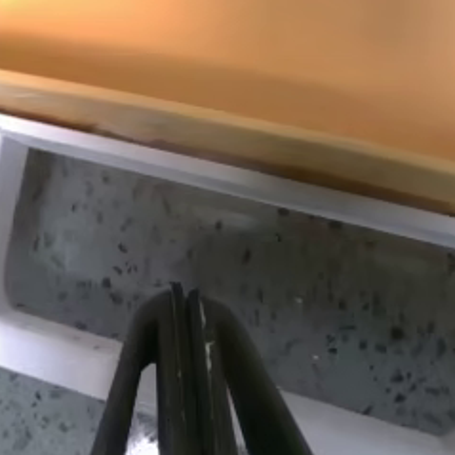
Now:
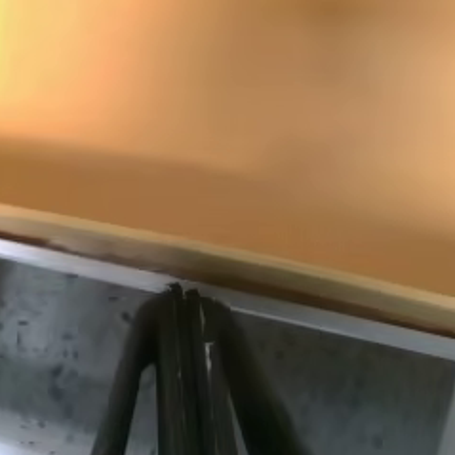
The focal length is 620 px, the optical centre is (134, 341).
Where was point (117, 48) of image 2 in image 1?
out of view
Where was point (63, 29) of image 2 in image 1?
out of view
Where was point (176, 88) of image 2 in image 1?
out of view
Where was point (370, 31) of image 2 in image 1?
out of view
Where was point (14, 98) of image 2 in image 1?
out of view
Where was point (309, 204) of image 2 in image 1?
out of view
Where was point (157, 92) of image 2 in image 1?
out of view
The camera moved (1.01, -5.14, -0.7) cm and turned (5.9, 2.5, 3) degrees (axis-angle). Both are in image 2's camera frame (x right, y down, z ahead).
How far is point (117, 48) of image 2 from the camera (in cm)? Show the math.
Same point in image 1: out of view, so can't triangulate
Depth ≈ 16.0 cm
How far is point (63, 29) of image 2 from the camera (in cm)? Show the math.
Same point in image 1: out of view, so can't triangulate
Depth ≈ 16.4 cm
